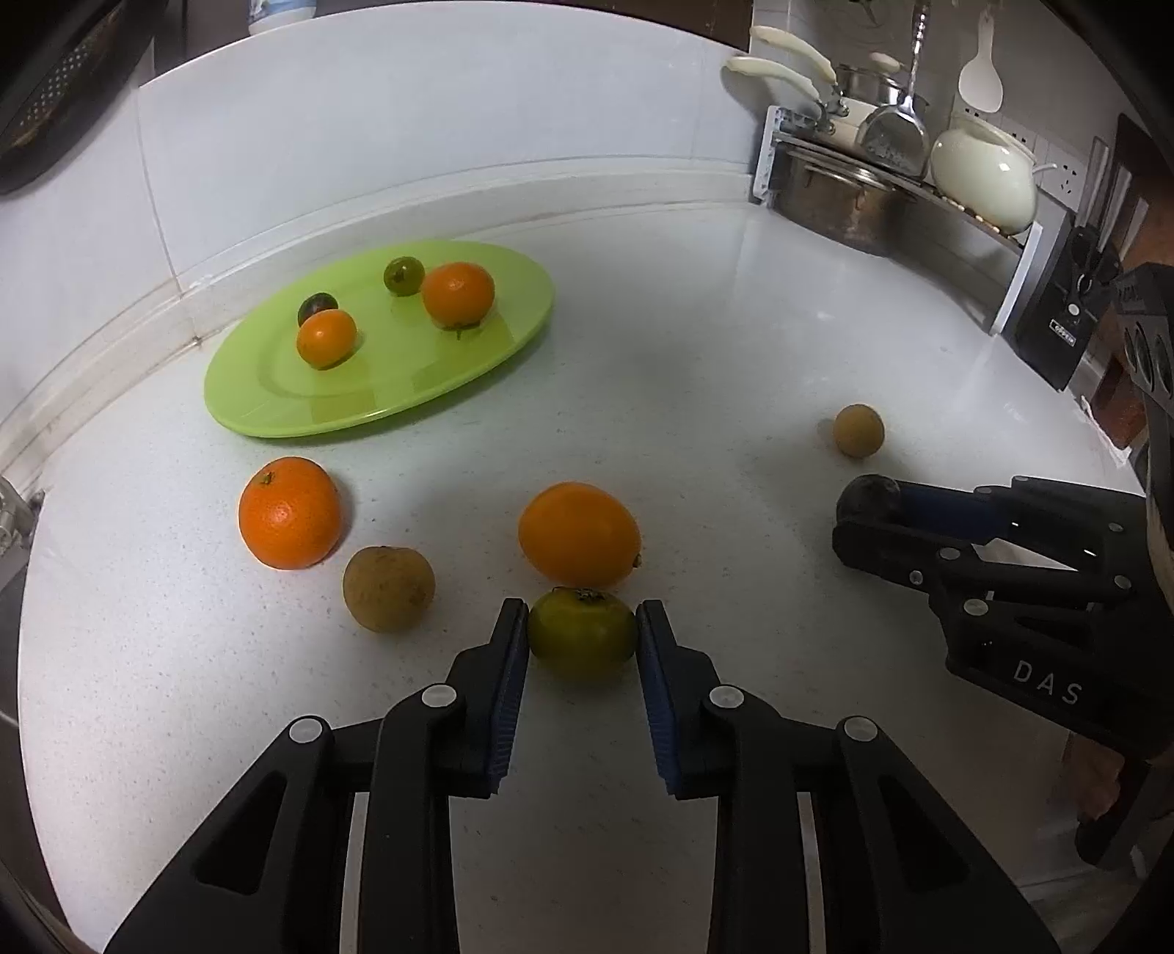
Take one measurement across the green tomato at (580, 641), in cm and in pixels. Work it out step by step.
True span: about 2.4 cm
Edges: (578, 679), (585, 589)
Span in pixels = sqrt((585 - 578)^2 + (679 - 589)^2) = 90 px
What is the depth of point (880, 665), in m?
0.126
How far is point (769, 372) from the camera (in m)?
0.230
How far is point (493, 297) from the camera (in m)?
0.226
